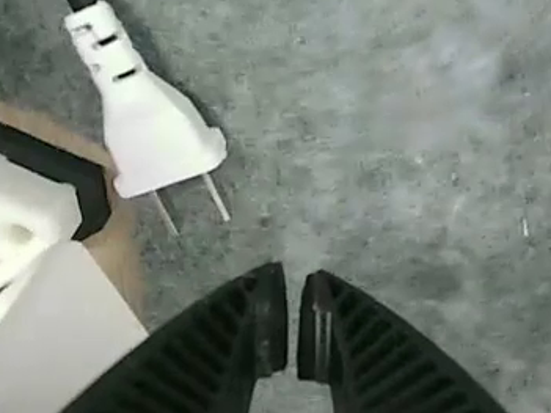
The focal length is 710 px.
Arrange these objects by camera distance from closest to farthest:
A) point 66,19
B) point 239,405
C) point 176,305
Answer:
point 239,405
point 66,19
point 176,305

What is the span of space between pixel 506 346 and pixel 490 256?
1.11 inches

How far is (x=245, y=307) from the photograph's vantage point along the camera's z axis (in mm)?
119

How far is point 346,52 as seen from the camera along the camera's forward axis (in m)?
0.148

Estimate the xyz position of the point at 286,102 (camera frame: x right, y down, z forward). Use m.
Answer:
(0.002, -0.023, 0.154)

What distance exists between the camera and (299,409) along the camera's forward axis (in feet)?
0.640

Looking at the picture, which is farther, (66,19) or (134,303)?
(134,303)

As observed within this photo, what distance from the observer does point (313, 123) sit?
0.511 ft

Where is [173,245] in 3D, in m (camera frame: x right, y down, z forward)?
(-0.024, 0.009, 0.173)

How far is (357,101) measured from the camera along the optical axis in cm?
15.3

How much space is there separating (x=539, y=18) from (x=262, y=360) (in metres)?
0.089

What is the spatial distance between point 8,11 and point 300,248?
0.266ft

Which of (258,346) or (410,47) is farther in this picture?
(410,47)

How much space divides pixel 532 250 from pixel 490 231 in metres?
0.012

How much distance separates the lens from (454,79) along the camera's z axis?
0.487 ft

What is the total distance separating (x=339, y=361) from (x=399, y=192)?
0.197 ft

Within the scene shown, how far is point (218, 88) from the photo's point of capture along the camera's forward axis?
15.4 centimetres

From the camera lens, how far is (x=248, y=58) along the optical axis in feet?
0.492

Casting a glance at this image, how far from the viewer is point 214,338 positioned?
0.361 ft

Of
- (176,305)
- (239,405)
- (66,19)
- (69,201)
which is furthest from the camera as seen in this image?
(176,305)

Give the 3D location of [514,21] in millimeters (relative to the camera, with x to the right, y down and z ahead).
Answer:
(49, -38, 142)

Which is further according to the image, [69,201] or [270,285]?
[69,201]
